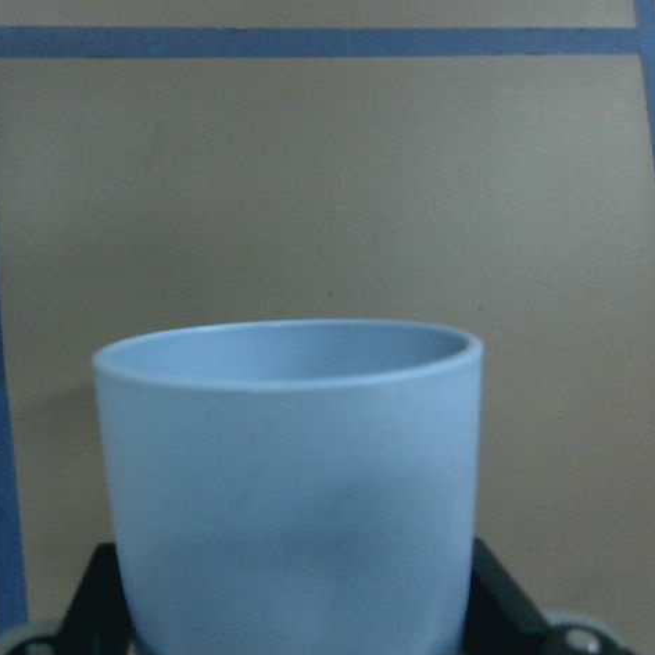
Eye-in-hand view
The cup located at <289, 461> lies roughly 5.5 centimetres from the fingertips.
